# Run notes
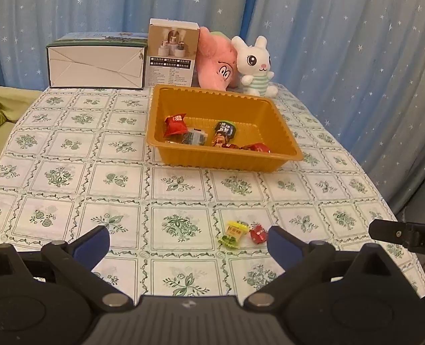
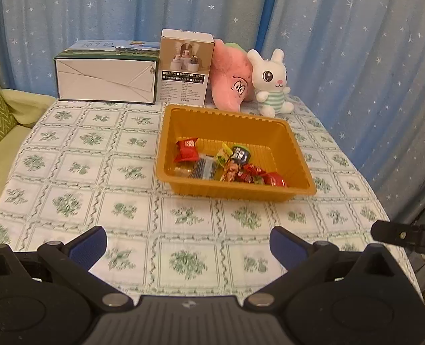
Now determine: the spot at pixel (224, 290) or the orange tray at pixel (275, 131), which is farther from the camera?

the orange tray at pixel (275, 131)

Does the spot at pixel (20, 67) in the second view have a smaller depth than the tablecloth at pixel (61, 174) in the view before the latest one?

no

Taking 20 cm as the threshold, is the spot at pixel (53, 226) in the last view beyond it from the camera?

yes

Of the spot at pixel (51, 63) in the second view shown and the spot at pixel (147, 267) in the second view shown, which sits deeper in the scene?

the spot at pixel (51, 63) in the second view shown

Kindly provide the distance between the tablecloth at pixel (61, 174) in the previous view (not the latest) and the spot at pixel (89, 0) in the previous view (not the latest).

approx. 77 cm

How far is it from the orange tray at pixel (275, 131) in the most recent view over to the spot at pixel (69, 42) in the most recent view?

approx. 90 cm

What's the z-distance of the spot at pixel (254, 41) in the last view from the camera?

approx. 73 cm

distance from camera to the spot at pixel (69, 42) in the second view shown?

approx. 81 cm

